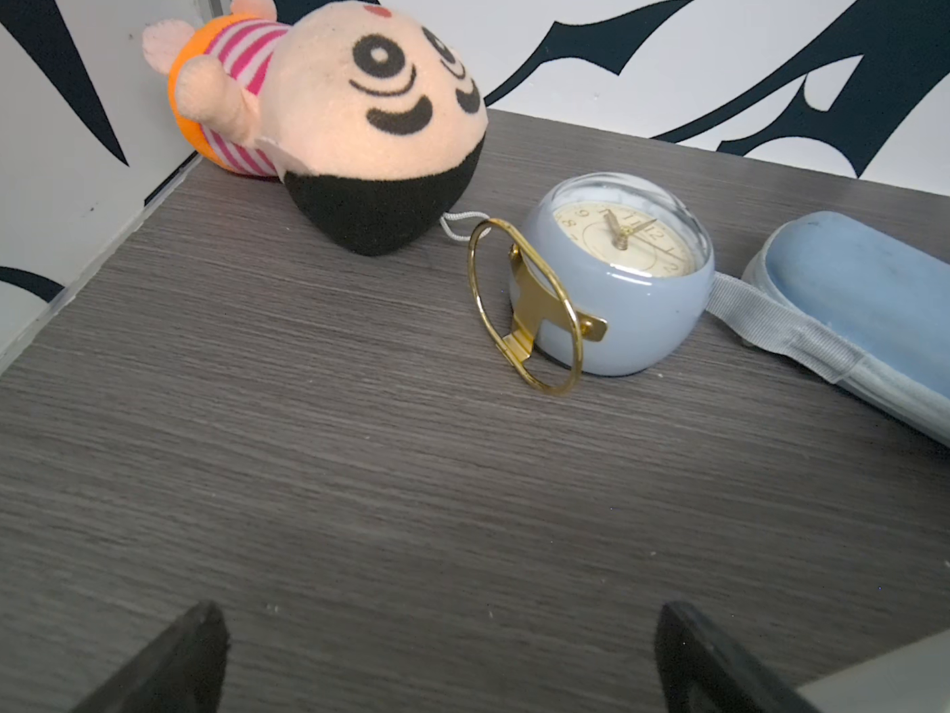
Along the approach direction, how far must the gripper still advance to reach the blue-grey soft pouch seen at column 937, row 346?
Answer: 11.2 centimeters
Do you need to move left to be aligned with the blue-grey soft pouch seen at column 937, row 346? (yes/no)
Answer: no
